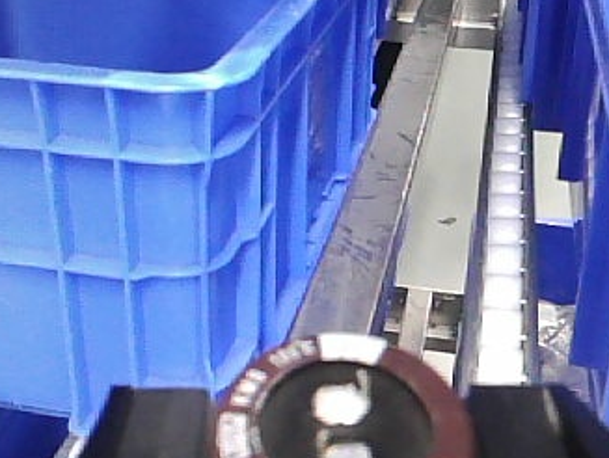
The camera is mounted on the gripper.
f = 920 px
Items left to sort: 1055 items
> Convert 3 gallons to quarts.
12 quarts
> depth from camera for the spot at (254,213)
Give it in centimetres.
Somewhere near 36.8 centimeters.
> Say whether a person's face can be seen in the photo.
No, no face is visible.
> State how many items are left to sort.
1055 items
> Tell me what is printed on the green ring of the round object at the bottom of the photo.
The ring is dark red, not green, with whitish markings.
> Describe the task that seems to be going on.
A gripper seems to be handling a round, dark red-rimmed item near plastic crates, perhaps for picking or sorting.
